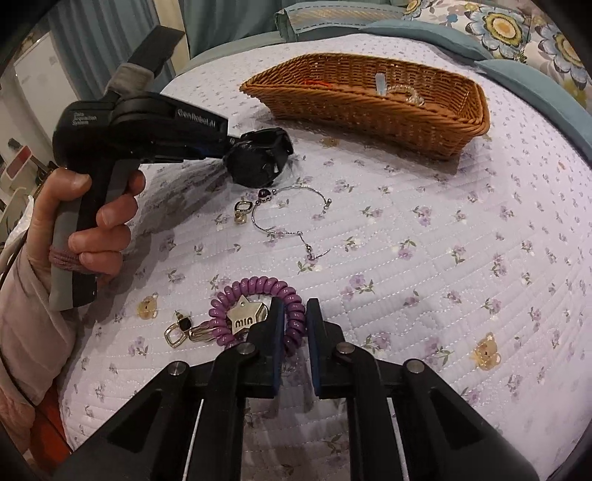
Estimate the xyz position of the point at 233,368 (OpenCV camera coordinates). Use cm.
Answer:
(-2.1, 4.1, 6.8)

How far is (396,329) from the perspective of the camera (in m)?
0.112

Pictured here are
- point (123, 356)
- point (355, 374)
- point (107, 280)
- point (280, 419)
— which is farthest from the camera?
point (107, 280)

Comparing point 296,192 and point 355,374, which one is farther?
point 296,192

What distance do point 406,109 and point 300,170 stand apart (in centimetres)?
11.0

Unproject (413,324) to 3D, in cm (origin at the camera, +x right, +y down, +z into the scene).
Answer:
(6.7, 4.4, 11.1)

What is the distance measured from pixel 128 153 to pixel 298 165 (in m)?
0.148

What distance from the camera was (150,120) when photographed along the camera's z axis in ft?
0.300

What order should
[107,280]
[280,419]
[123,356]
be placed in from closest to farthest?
1. [280,419]
2. [123,356]
3. [107,280]

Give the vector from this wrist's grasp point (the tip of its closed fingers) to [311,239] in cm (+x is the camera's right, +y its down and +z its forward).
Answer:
(1.0, -4.2, 2.7)

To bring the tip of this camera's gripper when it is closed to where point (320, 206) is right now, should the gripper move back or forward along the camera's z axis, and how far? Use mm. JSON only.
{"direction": "forward", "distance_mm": 43}

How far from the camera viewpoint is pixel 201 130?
0.416ft

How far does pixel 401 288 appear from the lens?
0.409ft

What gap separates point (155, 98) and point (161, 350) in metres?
0.154

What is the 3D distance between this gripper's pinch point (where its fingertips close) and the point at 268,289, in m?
0.021

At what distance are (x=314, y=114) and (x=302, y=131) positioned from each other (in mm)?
25

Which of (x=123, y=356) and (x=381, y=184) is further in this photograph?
(x=381, y=184)

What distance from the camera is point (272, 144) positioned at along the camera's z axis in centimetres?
17.5

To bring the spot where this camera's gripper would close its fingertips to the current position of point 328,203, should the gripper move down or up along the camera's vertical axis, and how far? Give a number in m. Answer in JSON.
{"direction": "up", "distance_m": 0.070}

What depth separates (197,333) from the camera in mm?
124

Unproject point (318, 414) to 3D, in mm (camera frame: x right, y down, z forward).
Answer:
(11, 84, 91)

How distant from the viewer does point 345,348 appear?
78mm

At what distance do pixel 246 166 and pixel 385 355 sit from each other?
175 mm

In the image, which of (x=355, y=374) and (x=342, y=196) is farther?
(x=342, y=196)

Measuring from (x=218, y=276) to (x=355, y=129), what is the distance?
7.99 inches

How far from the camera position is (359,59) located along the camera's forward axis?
25.1 cm

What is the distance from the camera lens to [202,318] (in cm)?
13.1
